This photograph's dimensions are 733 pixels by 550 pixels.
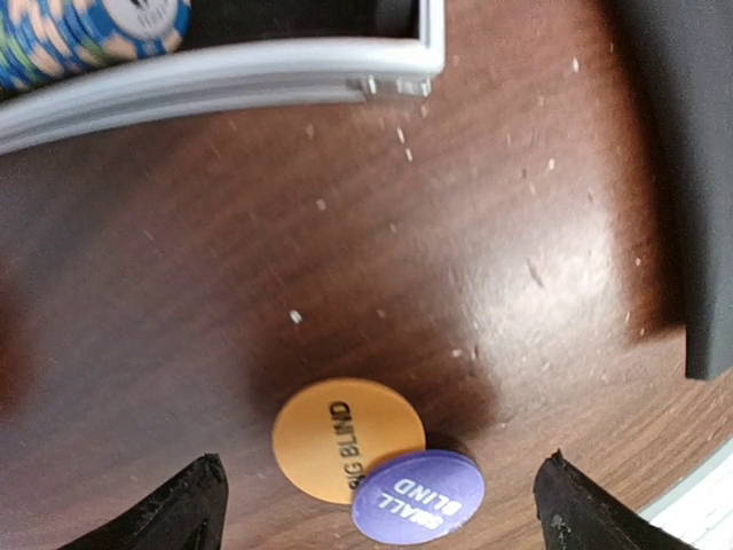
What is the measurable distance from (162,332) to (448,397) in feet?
0.303

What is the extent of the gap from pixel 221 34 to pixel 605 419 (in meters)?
0.182

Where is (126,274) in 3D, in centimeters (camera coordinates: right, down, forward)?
(-7.8, -0.4, 10.3)

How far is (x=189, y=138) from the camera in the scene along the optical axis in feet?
0.314

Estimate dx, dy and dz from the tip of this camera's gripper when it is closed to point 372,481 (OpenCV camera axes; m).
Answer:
(-0.002, 0.010, 0.018)

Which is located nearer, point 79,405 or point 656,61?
point 656,61

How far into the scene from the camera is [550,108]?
0.323ft

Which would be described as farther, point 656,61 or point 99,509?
point 99,509

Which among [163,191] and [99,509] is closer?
[163,191]

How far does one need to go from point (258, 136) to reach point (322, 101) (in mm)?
20

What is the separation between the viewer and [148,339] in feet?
0.353

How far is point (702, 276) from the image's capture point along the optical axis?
0.090 metres

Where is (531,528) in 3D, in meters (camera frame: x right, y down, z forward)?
(0.066, 0.103, 0.132)

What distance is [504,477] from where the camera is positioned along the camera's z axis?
0.408 feet

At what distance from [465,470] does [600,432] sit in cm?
5.7

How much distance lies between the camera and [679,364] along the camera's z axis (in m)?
0.120

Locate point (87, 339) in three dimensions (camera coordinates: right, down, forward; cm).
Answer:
(-10.0, 1.9, 10.7)

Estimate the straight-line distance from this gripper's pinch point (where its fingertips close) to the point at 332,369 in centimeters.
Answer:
3.6

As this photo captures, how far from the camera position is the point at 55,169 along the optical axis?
94mm

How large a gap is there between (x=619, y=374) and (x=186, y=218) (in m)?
0.152

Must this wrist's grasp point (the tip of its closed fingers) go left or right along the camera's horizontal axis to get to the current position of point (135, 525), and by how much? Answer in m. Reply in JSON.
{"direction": "left", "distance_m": 0.049}

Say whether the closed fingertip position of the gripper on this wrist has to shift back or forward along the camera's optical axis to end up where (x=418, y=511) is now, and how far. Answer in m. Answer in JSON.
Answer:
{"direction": "forward", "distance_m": 0.023}

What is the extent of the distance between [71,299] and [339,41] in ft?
0.385

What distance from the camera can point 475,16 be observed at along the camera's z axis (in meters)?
0.092

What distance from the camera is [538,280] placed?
0.359 feet
